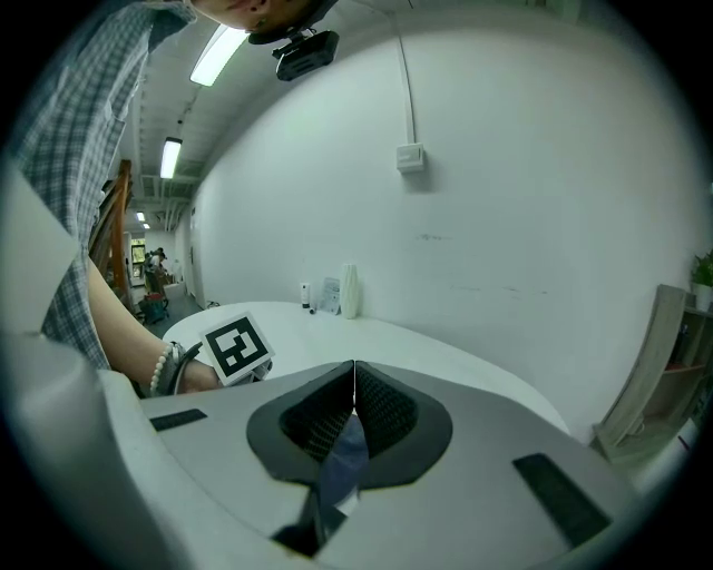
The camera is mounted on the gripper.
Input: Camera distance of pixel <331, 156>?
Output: I'd say 65.1cm.
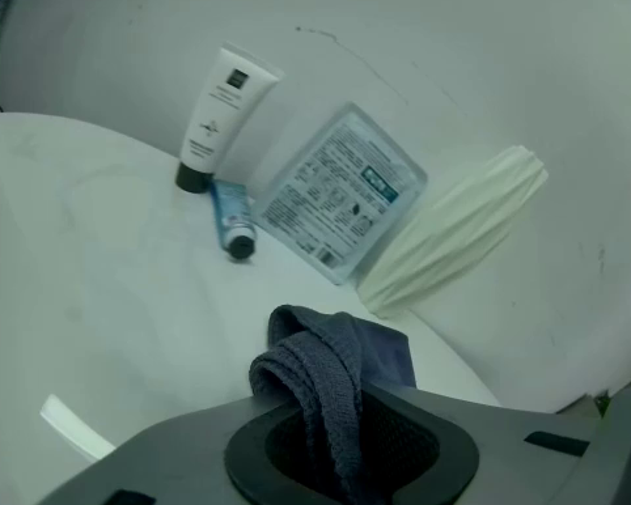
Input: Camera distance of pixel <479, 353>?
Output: I'd say 26.2cm.
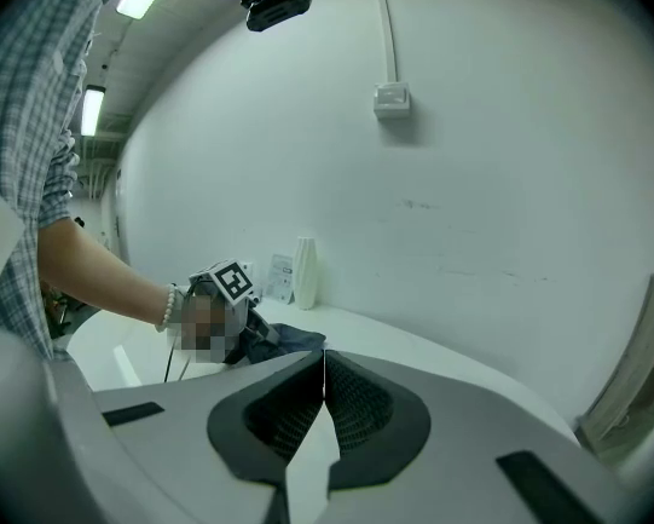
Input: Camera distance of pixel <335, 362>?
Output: I'd say 9.3cm.
